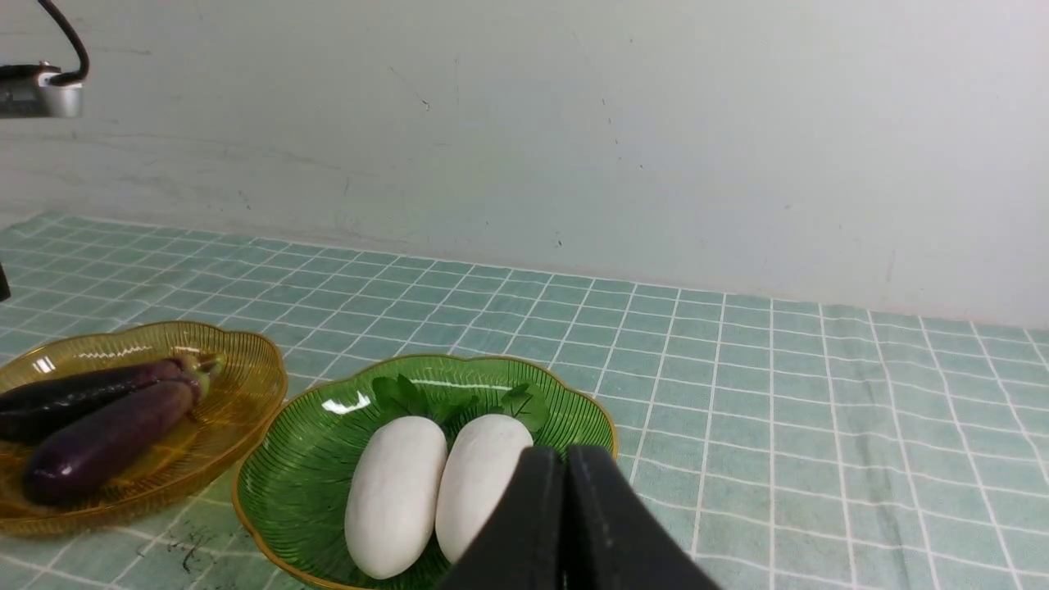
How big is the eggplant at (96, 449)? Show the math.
Real span ≈ 16.4 cm
Edges: (23, 493), (211, 380)
Span in the image = sqrt((211 - 23)^2 + (493 - 380)^2) = 219 px
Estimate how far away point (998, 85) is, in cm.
65.0
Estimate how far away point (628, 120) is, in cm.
75.1
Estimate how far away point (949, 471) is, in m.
0.54
